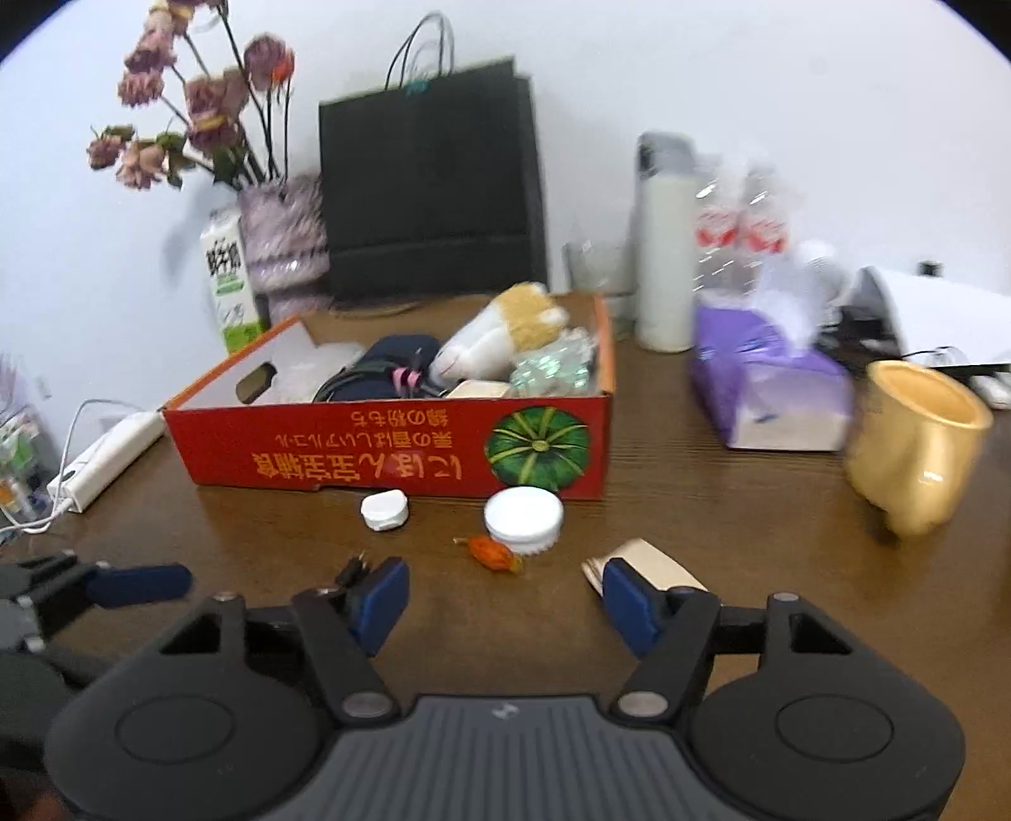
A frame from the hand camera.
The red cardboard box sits 0.277 meters from the camera.
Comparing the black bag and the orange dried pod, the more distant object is the black bag.
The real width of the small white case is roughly 0.028 meters.
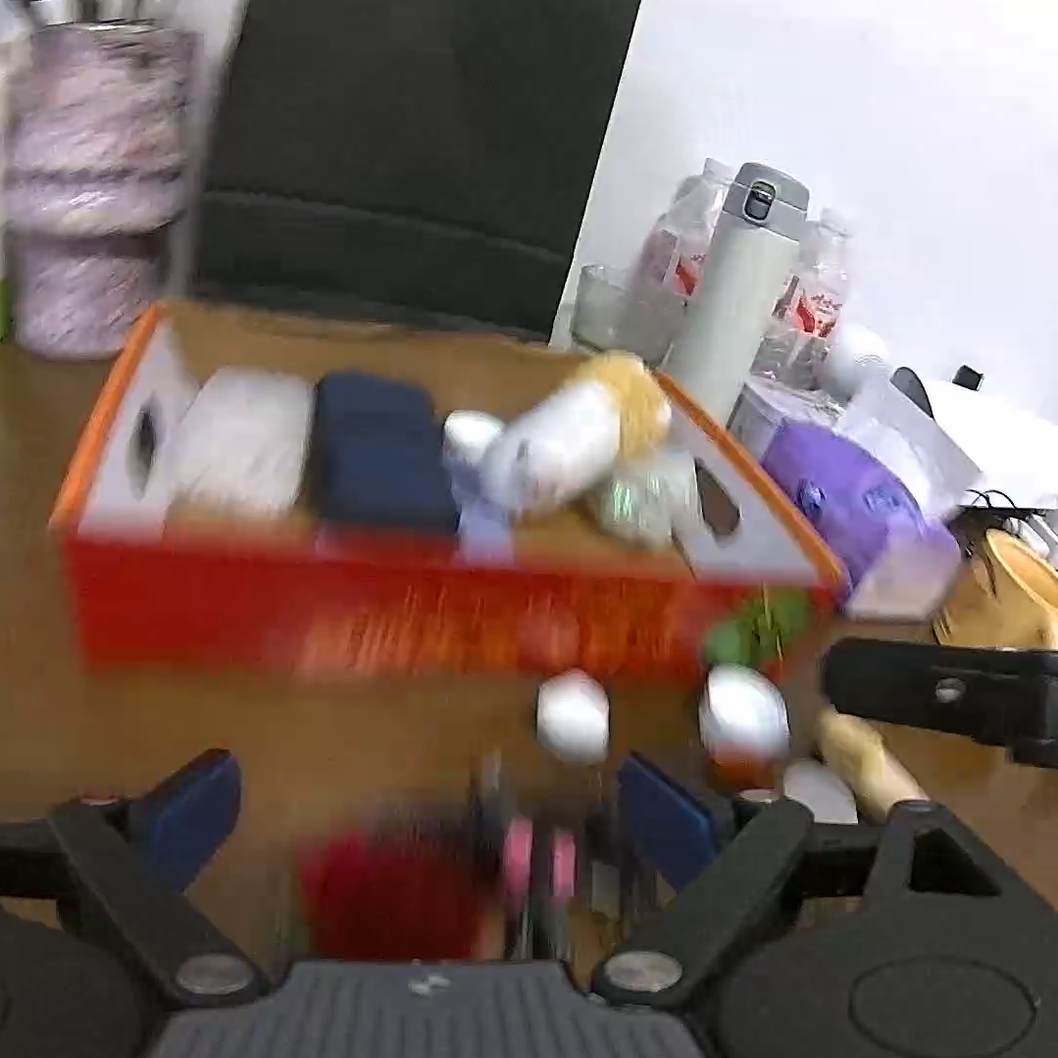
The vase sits 0.384 meters from the camera.
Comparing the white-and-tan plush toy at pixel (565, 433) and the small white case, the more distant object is the white-and-tan plush toy.
